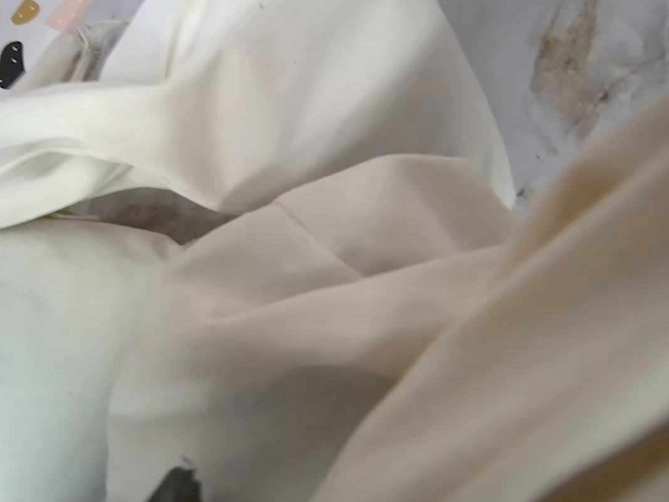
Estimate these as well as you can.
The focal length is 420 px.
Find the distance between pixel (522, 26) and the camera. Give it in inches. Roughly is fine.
approx. 8 inches

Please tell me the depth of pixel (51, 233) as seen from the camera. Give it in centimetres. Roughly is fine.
approx. 17 centimetres

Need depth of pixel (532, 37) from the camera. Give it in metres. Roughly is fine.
approx. 0.20 metres

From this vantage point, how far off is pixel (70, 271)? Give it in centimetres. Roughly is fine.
approx. 17 centimetres

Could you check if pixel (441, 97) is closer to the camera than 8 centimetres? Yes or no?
no

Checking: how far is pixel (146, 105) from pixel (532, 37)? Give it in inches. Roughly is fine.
approx. 7 inches

